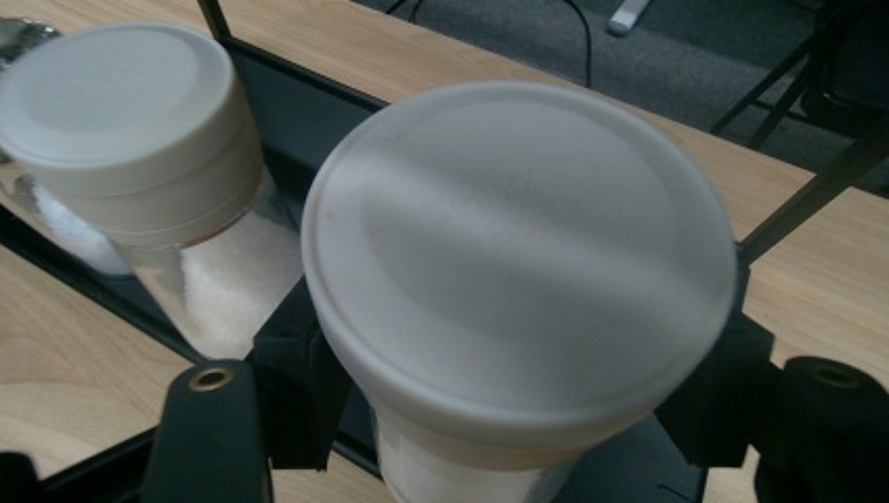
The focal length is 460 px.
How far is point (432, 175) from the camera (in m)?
0.068
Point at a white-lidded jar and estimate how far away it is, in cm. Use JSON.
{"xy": [128, 130], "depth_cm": 10.8}
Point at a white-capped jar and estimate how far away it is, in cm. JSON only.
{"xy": [45, 219], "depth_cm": 19.0}
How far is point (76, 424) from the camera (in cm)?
21.0
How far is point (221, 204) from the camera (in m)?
0.123
